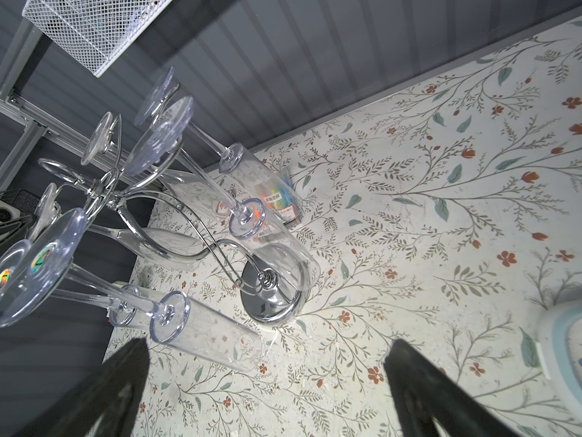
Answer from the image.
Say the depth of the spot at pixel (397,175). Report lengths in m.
0.429 m
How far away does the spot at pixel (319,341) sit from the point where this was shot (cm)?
38.7 cm
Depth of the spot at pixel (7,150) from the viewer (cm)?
56.5 cm
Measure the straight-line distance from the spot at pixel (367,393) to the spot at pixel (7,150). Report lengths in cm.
95.1 cm
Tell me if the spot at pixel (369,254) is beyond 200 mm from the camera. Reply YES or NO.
YES
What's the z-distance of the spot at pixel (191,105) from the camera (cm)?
18.7 cm
